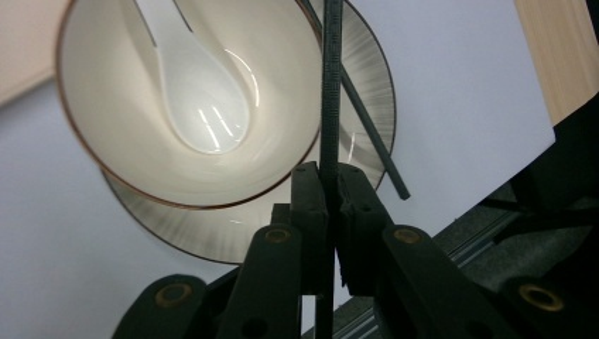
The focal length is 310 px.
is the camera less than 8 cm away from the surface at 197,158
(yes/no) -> no
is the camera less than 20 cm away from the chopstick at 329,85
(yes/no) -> yes
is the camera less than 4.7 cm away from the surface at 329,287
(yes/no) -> no
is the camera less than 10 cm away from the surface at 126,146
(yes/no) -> no
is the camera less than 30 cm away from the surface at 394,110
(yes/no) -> yes
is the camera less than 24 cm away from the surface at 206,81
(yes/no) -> yes
